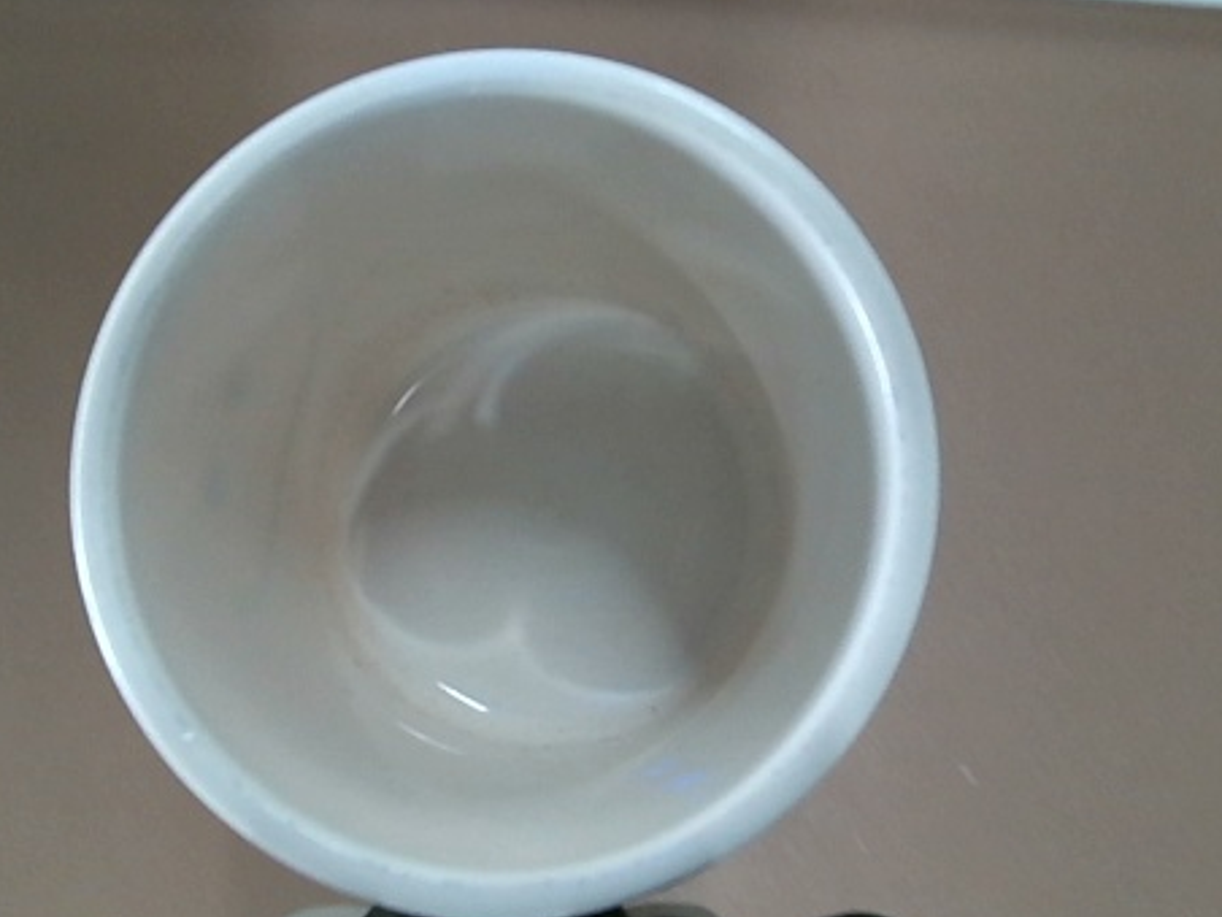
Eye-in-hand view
<question>Let's figure out how wide the cup is. Tell me briefly.</question>
<answer>The cup: about 101 millimetres.</answer>
